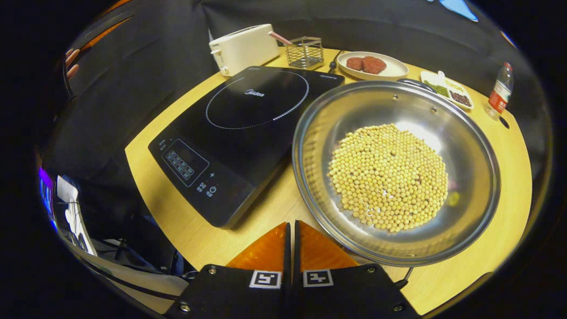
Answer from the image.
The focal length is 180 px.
[request] distance camera the black induction cooktop located at (238,127)
(Unit: centimetres)
[reply] 24.3 cm
[request] At what distance from the camera does the white toaster located at (243,48) appear in centimetres?
[reply] 39.9 cm
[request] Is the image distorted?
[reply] Yes, by a fisheye lens
[request] Of pixel (207,204) and pixel (162,195), which has the smaller depth?
[reply] pixel (207,204)
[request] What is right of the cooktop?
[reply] A metal pan of yellowish round pieces
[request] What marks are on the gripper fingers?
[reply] Black and white square tags
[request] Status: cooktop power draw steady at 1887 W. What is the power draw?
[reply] The cooktop is drawing 1887 W.
